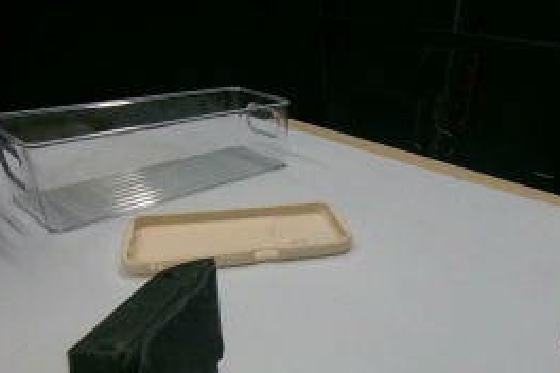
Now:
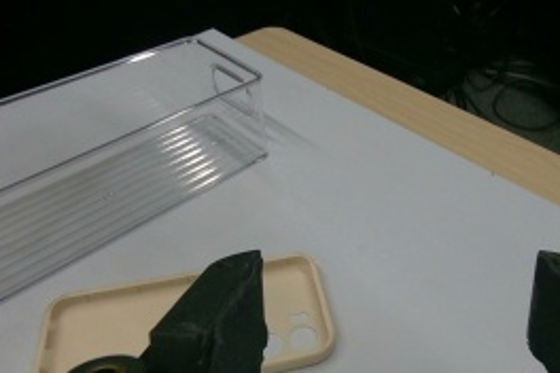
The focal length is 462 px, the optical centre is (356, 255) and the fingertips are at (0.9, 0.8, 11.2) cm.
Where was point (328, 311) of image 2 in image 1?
[344, 226]
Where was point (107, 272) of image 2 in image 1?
[171, 212]
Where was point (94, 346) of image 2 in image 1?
[164, 248]
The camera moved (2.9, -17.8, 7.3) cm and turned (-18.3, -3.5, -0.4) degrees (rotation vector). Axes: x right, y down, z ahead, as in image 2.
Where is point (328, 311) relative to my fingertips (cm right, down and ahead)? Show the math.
In image 1: (344, 226)
Lens distortion: small
Corrected for the turn = (344, 226) rotated by (18.3, 3.5, 0.4) degrees = (373, 69)
Shift in y = 69 - 311 = -242 px
Pixels from centre = 69 - 255 = -186 px
Depth = (focal length * move down - pixels from centre * move ahead) / shift = (462 * (-17.8) - (-186) * 7.3) / (-242) = (-8223.6 - (-1357.8)) / (-242) = -6865.8 / (-242) = 28.4 cm
Right of the camera = (x - centre x) * depth / focal length = (328 - 356) * 28.4 / 462 = -1.7 cm
Down from the camera = (y - centre y) * depth / focal length = (311 - 255) * 28.4 / 462 = 3.4 cm
Offset = (right, down, depth) - fingertips = (-1.7, 3.4, 28.4) - (0.9, 0.8, 11.2) = (-2.6, 2.6, 17.2) cm
If I closed now, would that point be between the fingertips? no
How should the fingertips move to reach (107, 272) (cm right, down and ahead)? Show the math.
In image 1: (171, 212)
Lens distortion: small
Corrected for the turn = (171, 212) rotated by (18.3, 3.5, 0.4) degrees = (190, 55)
Shift in y = 55 - 272 = -217 px
Pixels from centre = 55 - 255 = -200 px
Depth = (focal length * move down - pixels from centre * move ahead) / shift = (462 * (-17.8) - (-200) * 7.3) / (-217) = (-8223.6 - (-1460)) / (-217) = -6763.6 / (-217) = 31.2 cm
Right of the camera ≈ -17.0 cm
Down from the camera ≈ 1.2 cm
Offset = (right, down, depth) - fingertips = (-17.0, 1.2, 31.2) - (0.9, 0.8, 11.2) = (-17.9, 0.4, 20.0) cm
If I closed now, would that point be between the fingertips? no
